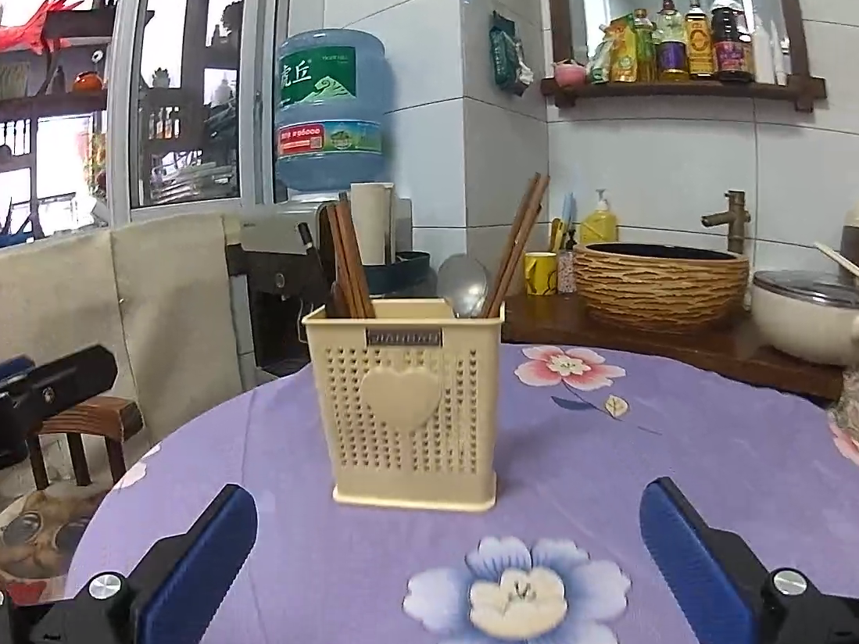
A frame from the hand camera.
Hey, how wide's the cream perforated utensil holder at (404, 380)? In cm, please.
13.0cm
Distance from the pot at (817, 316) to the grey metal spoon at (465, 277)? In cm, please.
60.1cm
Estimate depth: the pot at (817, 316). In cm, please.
58.6cm
